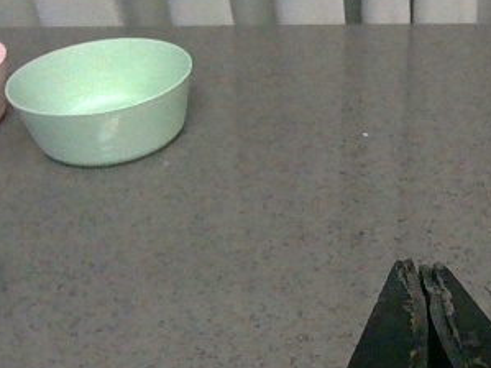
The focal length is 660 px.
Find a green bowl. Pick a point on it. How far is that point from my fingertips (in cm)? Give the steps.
Where the fingertips would meet: pixel (393, 276), depth ≈ 10.0 cm
Green bowl: pixel (99, 84), depth ≈ 48.1 cm
Ahead = object depth - fingertip depth = 48.1 - 10.0 = 38.1 cm
Right of the fingertips ≈ -18.7 cm
Down from the fingertips ≈ -5.5 cm
Distance = √(ahead² + right² + down²) = √(38.1² + (-18.7)² + (-5.5)²) = 42.8 cm
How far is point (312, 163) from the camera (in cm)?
41.6
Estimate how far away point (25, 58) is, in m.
0.57
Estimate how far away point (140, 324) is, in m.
0.30
